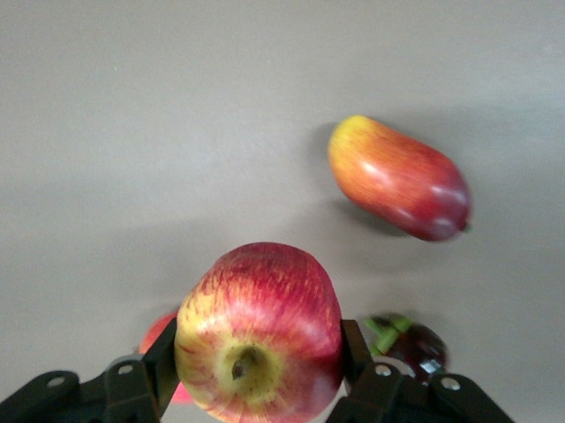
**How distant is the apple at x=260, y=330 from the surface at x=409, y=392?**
About 5.2 cm

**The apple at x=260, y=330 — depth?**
About 11.9 cm

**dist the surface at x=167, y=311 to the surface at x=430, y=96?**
About 31.1 cm

